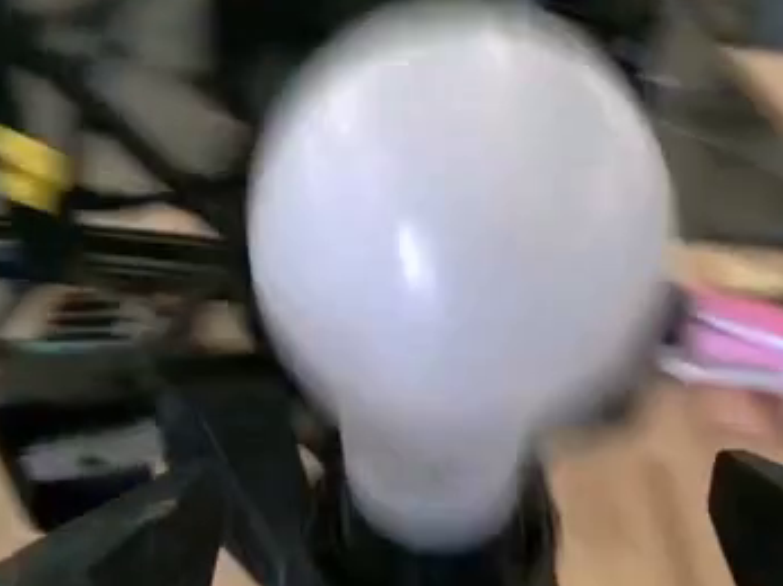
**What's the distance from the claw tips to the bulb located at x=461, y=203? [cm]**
4.3 cm.

